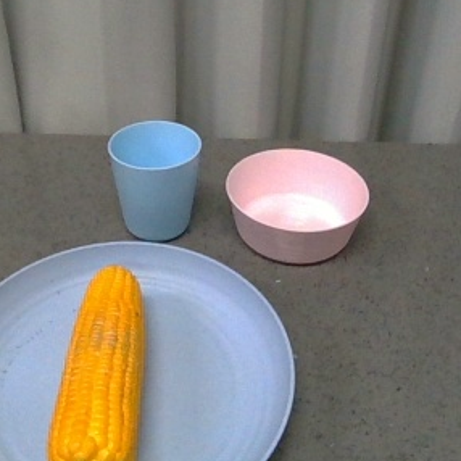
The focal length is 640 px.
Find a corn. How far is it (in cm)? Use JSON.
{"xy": [92, 436], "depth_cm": 33.7}
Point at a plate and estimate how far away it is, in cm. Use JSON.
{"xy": [218, 390], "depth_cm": 41.5}
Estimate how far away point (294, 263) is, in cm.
52.5
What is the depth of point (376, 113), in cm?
71.2
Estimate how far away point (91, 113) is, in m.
0.712
